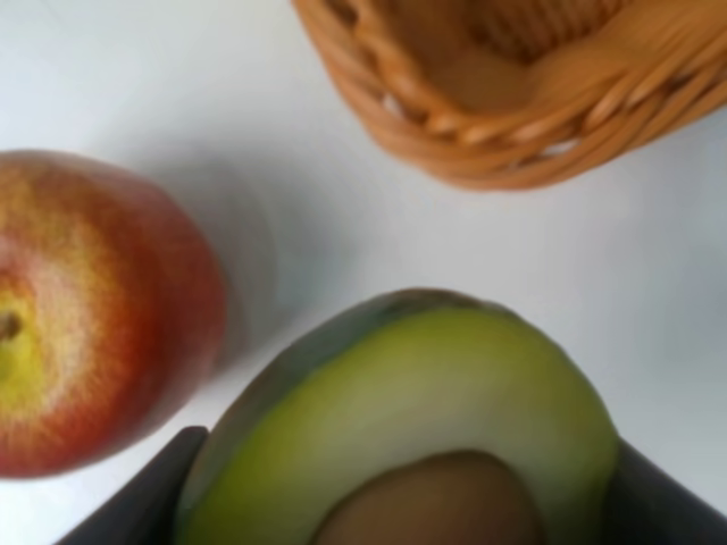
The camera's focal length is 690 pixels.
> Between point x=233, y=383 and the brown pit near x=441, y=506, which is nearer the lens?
The closer one is the brown pit near x=441, y=506.
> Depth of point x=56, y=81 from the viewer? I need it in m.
Around 0.220m.
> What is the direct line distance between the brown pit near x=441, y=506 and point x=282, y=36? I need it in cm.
That's roughly 16.4cm.
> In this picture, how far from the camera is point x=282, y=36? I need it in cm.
Estimated at 21.0cm.
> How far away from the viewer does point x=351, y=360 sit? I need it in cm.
Roughly 9.2cm from the viewpoint.
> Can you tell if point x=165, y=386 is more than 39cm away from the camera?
No
